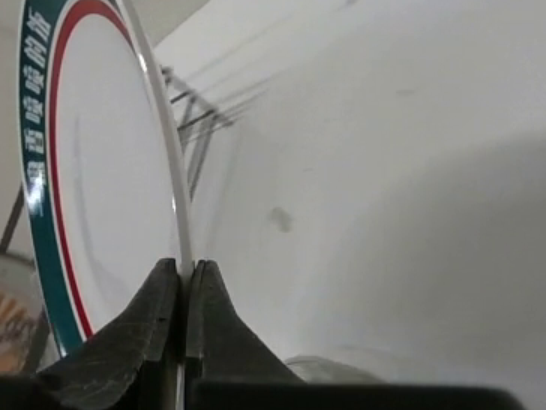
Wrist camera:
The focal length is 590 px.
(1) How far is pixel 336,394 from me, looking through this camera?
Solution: ~34 mm
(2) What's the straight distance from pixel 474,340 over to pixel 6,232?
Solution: ~495 mm
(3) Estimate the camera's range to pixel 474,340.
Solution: ~252 mm
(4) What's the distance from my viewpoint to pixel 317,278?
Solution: ~347 mm
